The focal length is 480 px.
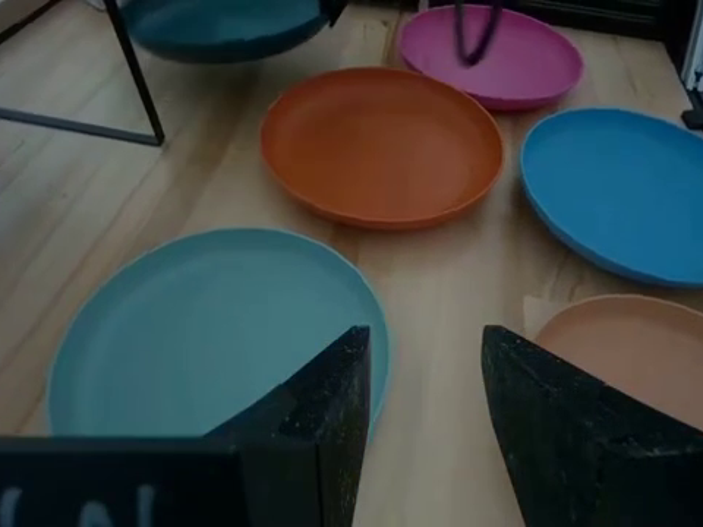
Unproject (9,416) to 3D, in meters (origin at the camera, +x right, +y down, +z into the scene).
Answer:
(-0.189, 0.085, 0.275)

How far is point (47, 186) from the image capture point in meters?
0.39

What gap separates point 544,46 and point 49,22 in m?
0.56

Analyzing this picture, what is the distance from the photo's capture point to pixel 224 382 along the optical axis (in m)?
0.29

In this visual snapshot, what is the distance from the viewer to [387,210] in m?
0.37

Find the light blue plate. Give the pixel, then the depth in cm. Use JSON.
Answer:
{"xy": [210, 337], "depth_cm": 30.5}

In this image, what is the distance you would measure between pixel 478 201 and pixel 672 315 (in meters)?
0.16

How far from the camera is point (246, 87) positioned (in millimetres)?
482

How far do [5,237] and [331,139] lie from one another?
25.7cm

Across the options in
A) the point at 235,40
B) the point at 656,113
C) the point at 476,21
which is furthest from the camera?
the point at 476,21

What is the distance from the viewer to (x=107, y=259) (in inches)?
13.55

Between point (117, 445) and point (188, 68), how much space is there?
53.2 centimetres

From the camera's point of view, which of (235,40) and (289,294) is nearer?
(289,294)

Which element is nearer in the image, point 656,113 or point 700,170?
point 700,170

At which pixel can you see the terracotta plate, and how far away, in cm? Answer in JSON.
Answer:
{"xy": [664, 365], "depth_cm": 29.9}

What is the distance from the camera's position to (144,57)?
509 mm

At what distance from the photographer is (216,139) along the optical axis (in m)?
0.43

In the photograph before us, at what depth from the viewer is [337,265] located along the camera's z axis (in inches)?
12.74

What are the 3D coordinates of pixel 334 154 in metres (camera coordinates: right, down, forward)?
(-0.014, -0.094, 0.415)
